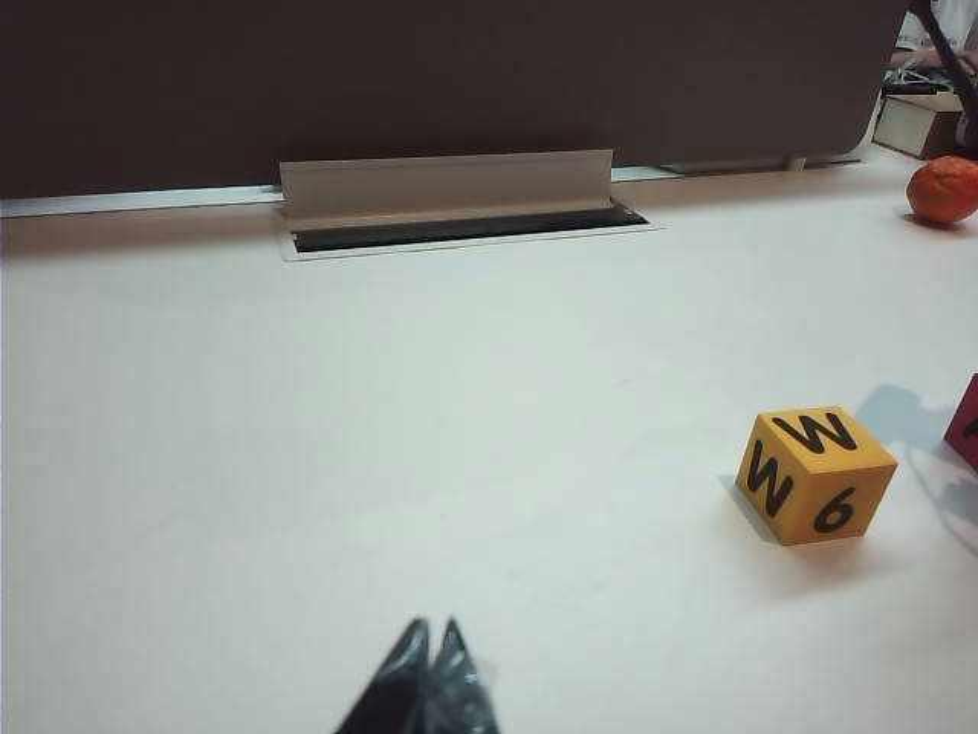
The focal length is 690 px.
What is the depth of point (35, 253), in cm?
60.0
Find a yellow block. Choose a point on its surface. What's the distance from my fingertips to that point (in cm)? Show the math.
Where the fingertips would meet: pixel (434, 646), depth ~ 9.5 cm
Yellow block: pixel (813, 476), depth ~ 33.4 cm
Forward = object depth - fingertip depth = 33.4 - 9.5 = 23.9 cm
Right of the fingertips ~ 15.9 cm
Down from the fingertips ~ 1.4 cm
Straight-line distance = sqrt(forward**2 + right**2 + down**2) = sqrt(23.9**2 + 15.9**2 + 1.4**2) = 28.7 cm
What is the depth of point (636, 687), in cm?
28.8
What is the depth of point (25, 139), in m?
0.614
